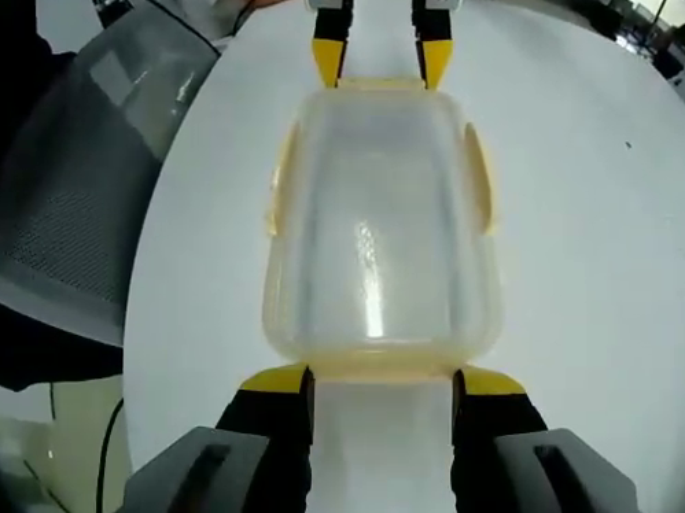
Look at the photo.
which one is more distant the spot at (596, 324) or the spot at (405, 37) the spot at (405, 37)
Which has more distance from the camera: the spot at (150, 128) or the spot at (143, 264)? the spot at (150, 128)
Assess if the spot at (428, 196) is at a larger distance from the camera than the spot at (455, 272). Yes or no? yes
